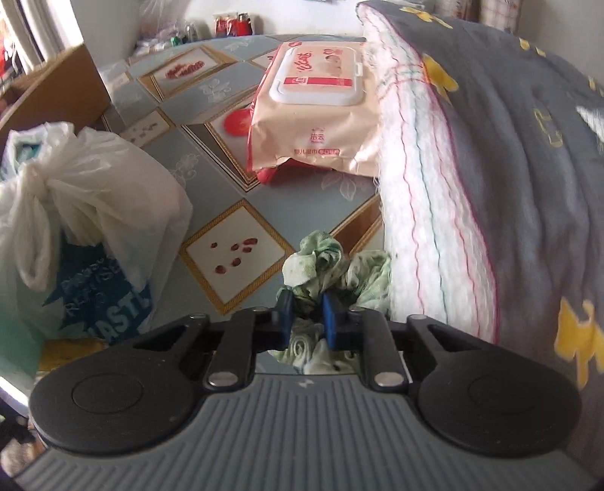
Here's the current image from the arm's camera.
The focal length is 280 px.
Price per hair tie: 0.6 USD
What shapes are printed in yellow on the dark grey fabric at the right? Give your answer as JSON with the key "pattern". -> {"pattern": "animal-like figures"}
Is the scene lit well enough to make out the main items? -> Yes, the light is bright enough to see the main items clearly, though the image looks a little soft.
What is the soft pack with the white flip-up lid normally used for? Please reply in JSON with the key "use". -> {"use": "holding and dispensing wet wipes"}
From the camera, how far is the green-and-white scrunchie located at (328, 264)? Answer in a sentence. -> The green-and-white scrunchie located at (328, 264) has a depth from the camera of 13.4 centimeters.
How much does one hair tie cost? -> 0.6 USD
